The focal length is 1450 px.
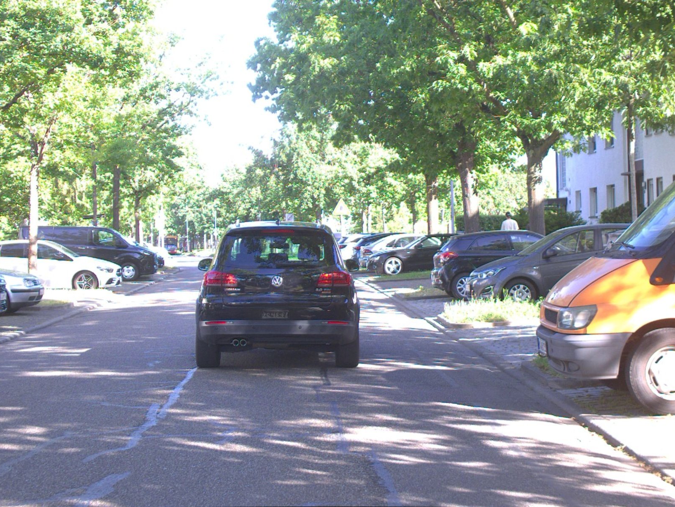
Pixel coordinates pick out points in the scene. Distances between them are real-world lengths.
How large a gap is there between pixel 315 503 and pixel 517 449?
2.62 metres

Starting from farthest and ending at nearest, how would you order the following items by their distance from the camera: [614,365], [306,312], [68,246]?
[68,246] → [306,312] → [614,365]

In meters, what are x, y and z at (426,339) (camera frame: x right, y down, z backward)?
(1.29, 1.25, -21.09)

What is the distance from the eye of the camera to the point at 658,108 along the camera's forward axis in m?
24.5

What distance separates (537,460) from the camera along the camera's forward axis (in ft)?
32.3

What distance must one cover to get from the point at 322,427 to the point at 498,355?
7.25 metres

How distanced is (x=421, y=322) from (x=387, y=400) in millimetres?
12500

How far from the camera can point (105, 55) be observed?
28.9 meters

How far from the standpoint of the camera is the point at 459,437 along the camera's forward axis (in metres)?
11.0

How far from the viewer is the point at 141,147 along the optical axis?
53479mm

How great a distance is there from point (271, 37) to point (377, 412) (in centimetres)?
4425

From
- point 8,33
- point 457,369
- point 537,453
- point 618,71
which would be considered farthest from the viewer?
point 8,33

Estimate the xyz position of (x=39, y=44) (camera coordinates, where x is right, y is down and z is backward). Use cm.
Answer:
(-577, -401, -2788)

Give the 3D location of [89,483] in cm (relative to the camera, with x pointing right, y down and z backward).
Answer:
(-153, 140, -888)

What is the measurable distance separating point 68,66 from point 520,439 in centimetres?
2341

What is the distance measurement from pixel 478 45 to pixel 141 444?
87.0 feet

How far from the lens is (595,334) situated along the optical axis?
1175cm

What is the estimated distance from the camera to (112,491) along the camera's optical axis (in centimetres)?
860

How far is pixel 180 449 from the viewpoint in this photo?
33.4 feet

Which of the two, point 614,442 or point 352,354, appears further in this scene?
point 352,354

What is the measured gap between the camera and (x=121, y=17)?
32.0 meters

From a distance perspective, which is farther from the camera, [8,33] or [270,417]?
[8,33]

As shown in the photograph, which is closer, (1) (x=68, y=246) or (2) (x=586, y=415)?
(2) (x=586, y=415)
